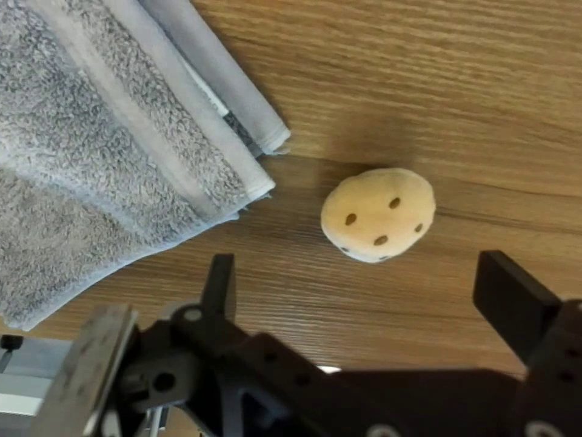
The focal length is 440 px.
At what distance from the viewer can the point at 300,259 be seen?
26.3 centimetres

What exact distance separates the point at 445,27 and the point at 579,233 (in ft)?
0.488

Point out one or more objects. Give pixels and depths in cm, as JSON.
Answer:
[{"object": "towel", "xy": [77, 152], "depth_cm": 18.9}]

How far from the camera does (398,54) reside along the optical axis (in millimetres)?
194

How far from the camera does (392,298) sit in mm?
284

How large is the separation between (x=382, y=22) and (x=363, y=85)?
0.090 feet

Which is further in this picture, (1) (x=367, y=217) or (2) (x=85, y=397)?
(1) (x=367, y=217)

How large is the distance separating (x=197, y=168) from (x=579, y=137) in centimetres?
18.5

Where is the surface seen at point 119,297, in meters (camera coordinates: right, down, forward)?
(-0.106, 0.049, 0.273)

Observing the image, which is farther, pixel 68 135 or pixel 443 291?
pixel 443 291

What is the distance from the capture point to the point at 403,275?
272 mm

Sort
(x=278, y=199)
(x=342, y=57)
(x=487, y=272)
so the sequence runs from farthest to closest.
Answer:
1. (x=278, y=199)
2. (x=342, y=57)
3. (x=487, y=272)

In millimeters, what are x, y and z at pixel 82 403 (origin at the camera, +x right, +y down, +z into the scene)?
(-39, 35, 82)

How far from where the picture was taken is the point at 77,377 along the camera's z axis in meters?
0.089

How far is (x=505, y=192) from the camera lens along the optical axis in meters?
0.237

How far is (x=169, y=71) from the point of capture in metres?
0.181

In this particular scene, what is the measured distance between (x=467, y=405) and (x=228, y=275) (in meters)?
0.077

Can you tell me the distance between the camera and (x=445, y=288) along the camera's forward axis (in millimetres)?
279
